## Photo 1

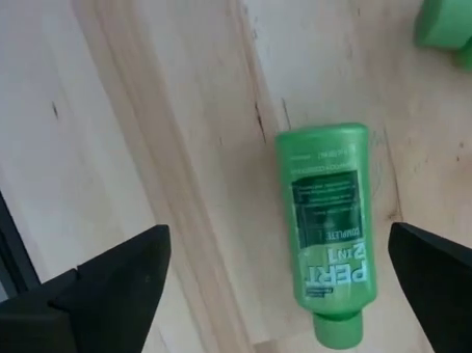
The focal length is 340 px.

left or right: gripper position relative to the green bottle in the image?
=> left
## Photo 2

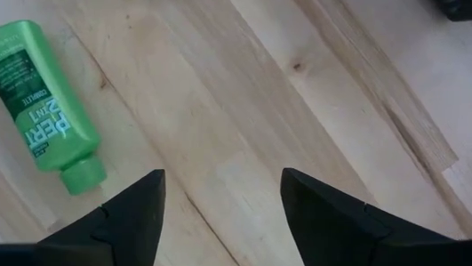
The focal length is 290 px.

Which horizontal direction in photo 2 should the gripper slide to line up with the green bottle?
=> left
